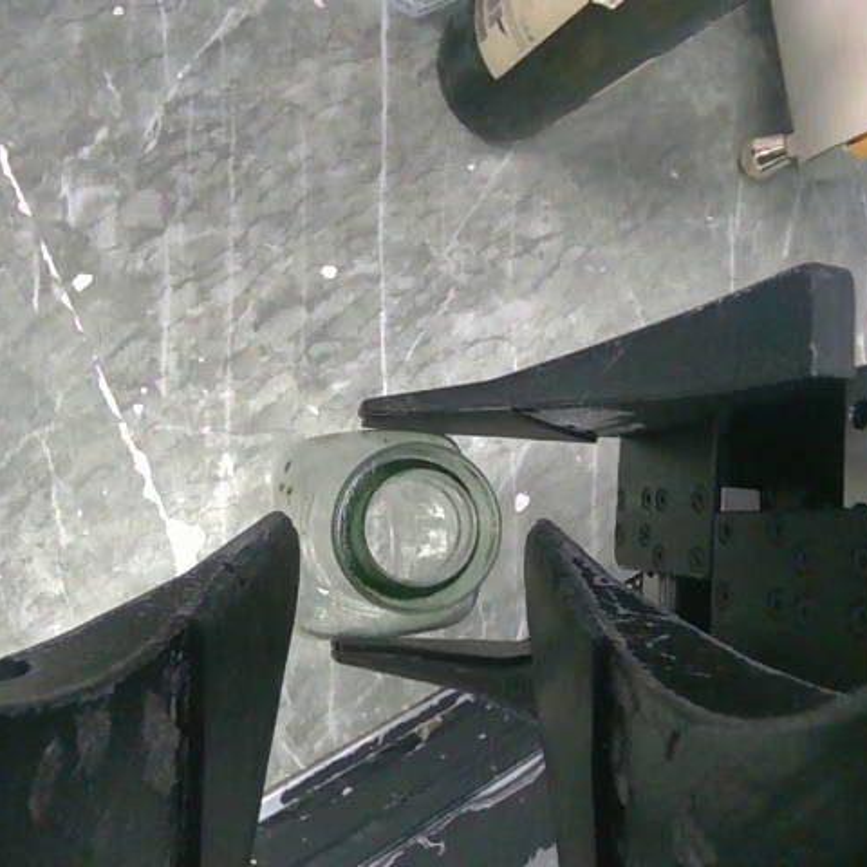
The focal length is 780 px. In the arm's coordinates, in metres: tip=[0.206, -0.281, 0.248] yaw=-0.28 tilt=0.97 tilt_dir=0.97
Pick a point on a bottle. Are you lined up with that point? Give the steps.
Bottle: pixel (367, 528)
Spot straight below the gripper: (357, 515)
Offset right in the picture ≈ 0.003 m
Offset up in the picture ≈ -0.003 m
Picture right, in the arm's axes = (cos(yaw), sin(yaw)) = (cos(-0.28), sin(-0.28)) = (0.961, -0.276)
Picture up, in the arm's axes = (-sin(yaw), cos(yaw)) = (0.276, 0.961)
Move = offset right × picture right + offset up × picture up = 0.003 × (0.961, -0.276) + (-0.003) × (0.276, 0.961) = (0.002, -0.004) m
New position = tip + move = (0.206, -0.281) + (0.002, -0.004) = (0.208, -0.285) m
Length of the move = √(0.002² + (-0.004)²) = 0.004 m
Lined up (within 0.02 m)? 0.004 < 0.02, so yes
